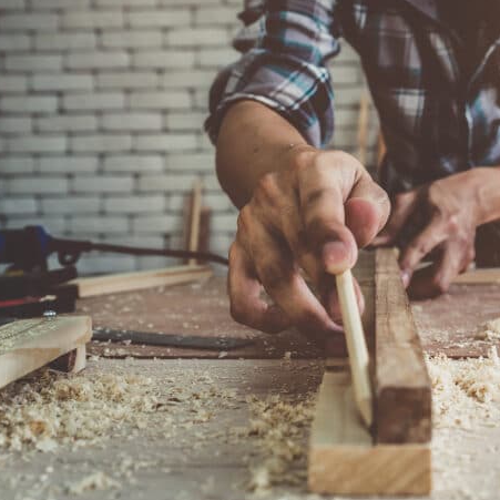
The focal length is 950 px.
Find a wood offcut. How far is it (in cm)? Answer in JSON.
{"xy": [141, 279], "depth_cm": 127.3}
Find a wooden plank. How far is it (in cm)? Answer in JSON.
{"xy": [397, 361], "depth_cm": 55.9}
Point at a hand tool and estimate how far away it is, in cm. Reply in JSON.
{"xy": [104, 334], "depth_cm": 87.1}
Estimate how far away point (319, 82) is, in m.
1.167
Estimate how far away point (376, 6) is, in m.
1.253
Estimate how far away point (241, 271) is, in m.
0.791
